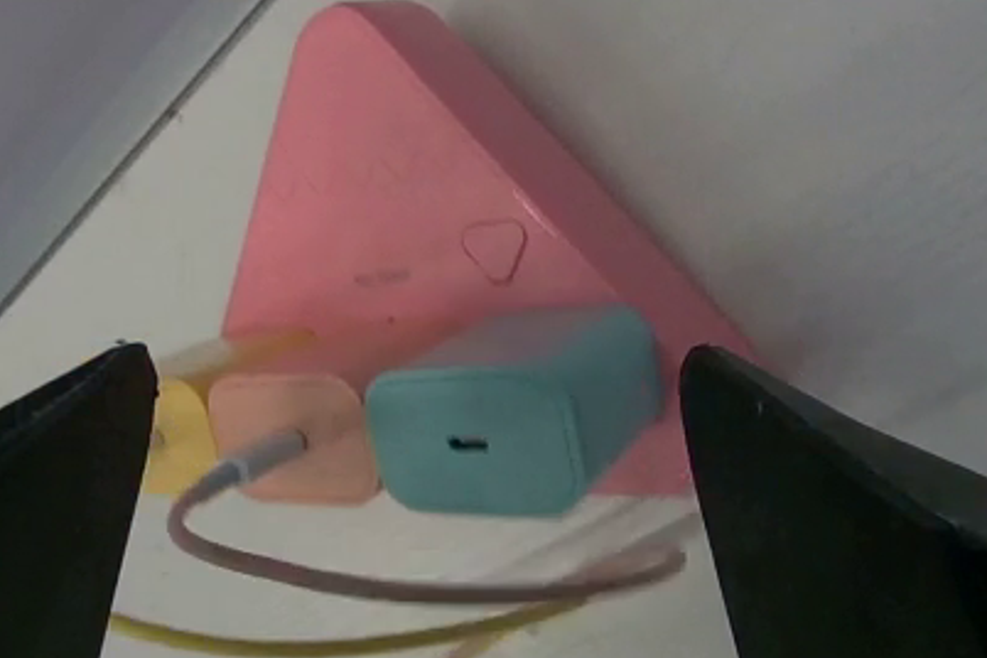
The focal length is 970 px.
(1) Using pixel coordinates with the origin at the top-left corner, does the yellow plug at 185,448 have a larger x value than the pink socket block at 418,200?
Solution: No
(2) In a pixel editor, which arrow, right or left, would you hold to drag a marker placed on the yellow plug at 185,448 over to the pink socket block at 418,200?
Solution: Right
